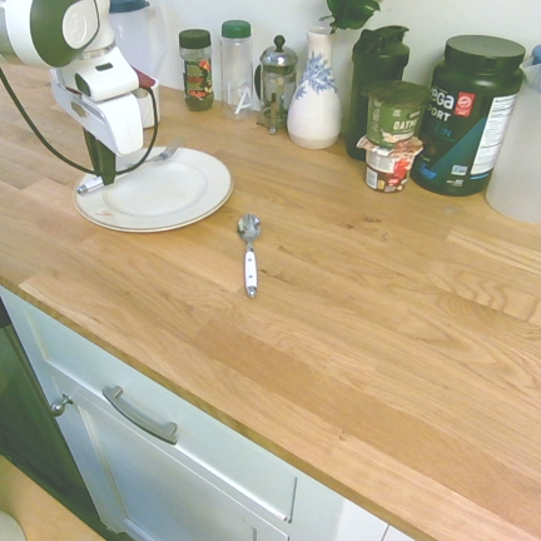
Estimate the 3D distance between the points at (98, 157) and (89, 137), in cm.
3.1
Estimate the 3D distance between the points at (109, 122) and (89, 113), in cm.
7.0
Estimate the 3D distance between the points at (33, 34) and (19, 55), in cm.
3.7
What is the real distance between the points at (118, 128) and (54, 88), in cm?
18.1
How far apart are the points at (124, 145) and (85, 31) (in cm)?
14.6
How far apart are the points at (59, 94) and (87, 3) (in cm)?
22.4
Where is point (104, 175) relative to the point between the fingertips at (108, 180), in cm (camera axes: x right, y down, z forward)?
0.1, -0.5, -2.5
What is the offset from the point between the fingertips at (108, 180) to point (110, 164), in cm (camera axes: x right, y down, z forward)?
1.3, -2.1, -3.2
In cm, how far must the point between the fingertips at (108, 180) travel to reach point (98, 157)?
5.4
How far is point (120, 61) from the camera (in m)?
0.619
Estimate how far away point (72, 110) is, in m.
0.706
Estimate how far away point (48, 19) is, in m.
0.485
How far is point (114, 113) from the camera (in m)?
0.607
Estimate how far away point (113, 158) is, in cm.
73.5
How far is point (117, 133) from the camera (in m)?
0.619
